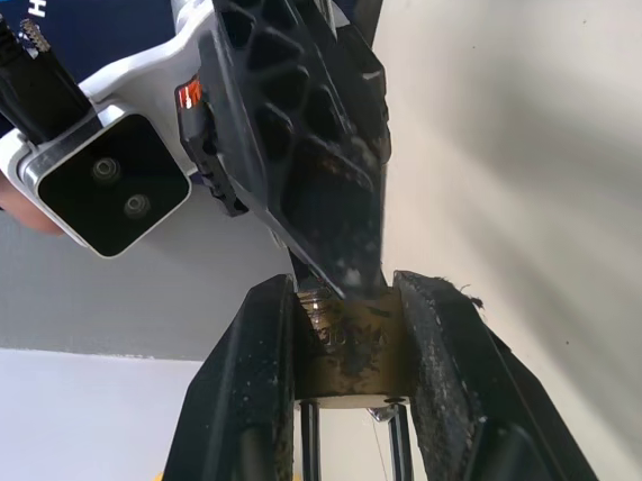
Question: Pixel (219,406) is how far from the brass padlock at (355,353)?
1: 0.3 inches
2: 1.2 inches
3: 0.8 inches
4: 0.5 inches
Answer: 2

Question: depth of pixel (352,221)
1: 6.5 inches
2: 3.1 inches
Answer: 2

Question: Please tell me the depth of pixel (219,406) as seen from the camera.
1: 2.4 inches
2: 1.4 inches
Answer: 1

